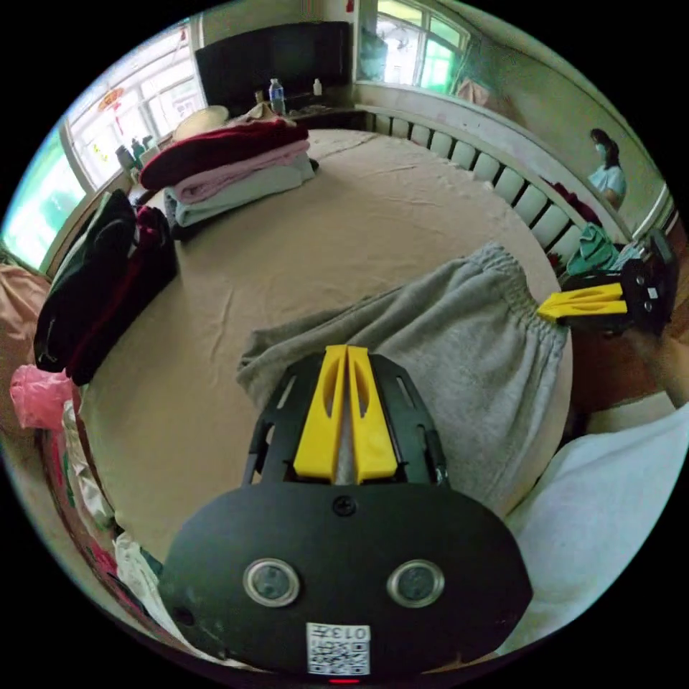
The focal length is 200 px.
**Question:** So how far away from us is the point at x=374, y=253 in this picture? (Unit: centimetres)
**Answer:** 36.3 cm

**Question:** Give the depth of the point at x=203, y=367 relative to the camera. (Unit: centimetres)
**Answer:** 28.6 cm

**Question:** What's the z-distance of the point at x=176, y=439 from the camera? (Unit: centimetres)
**Answer:** 24.7 cm

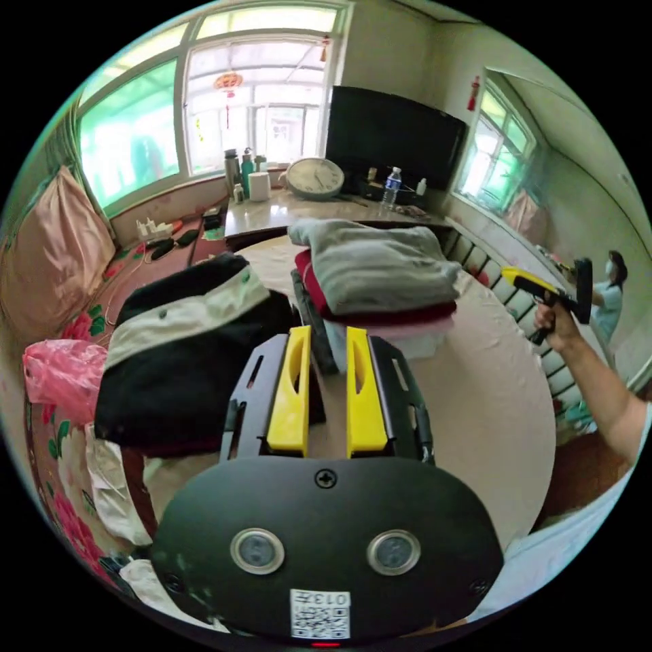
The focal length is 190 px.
**Question:** So how far away from us is the point at x=490, y=367 in this picture? (Unit: centimetres)
**Answer:** 55.8 cm

**Question:** Give the depth of the point at x=214, y=278 relative to the camera. (Unit: centimetres)
**Answer:** 34.4 cm

**Question:** What's the z-distance of the point at x=369, y=448 from the camera? (Unit: centimetres)
**Answer:** 6.2 cm

